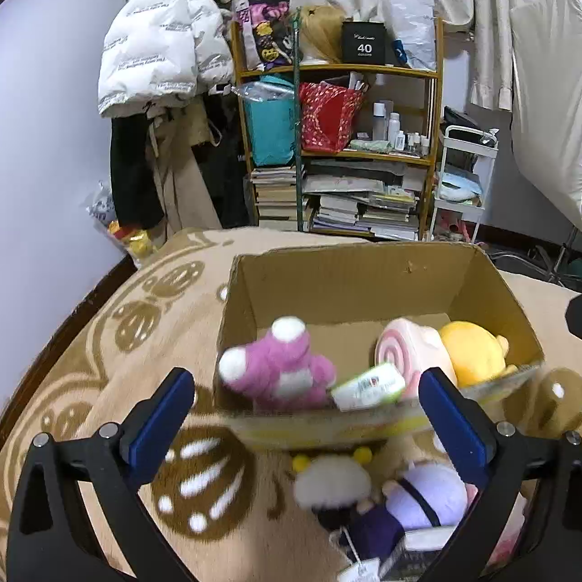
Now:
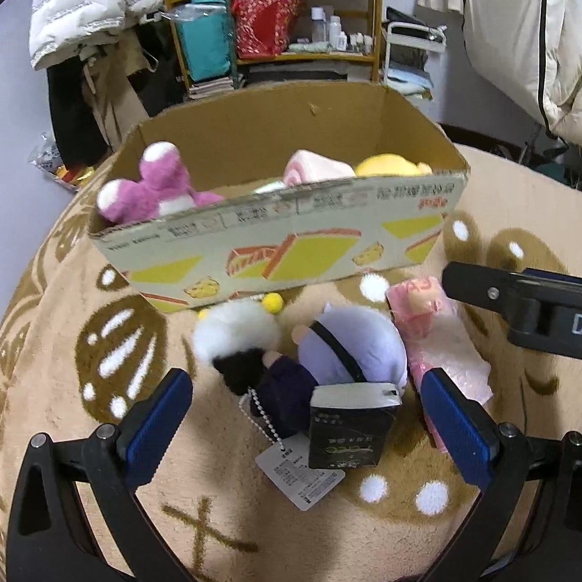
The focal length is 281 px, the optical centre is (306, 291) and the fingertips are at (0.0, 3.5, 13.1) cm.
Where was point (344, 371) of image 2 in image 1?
[426, 519]
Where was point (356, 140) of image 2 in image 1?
[439, 292]
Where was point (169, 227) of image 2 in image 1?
[308, 420]
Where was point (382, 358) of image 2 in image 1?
[453, 509]
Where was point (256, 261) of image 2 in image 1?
[362, 431]
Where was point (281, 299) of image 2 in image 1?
[370, 452]
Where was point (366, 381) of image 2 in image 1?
[441, 526]
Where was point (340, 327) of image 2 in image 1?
[425, 486]
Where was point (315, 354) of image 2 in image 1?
[404, 507]
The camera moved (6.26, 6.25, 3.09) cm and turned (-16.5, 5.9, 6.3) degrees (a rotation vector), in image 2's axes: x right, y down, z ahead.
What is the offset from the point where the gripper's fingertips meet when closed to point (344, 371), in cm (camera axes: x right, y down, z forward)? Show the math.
In image 1: (426, 519)
Lens distortion: too large to triangulate
Depth ≈ 15.3 cm
Right of the camera ≈ 2.2 cm
Down from the camera ≈ 4.5 cm
Offset = (right, down, depth) - fingertips = (2.2, 4.5, 15.3) - (0.0, 3.5, 13.1) = (2.2, 1.0, 2.2) cm
Between the fingers? no
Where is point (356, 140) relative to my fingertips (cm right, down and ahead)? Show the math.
In image 1: (439, 292)
Lens distortion: too large to triangulate
Depth ≈ 26.4 cm
Right of the camera ≈ 5.3 cm
Down from the camera ≈ -16.0 cm
Offset = (right, down, depth) - fingertips = (5.3, -16.0, 26.4) - (0.0, 3.5, 13.1) = (5.3, -19.5, 13.3) cm
Between the fingers? no
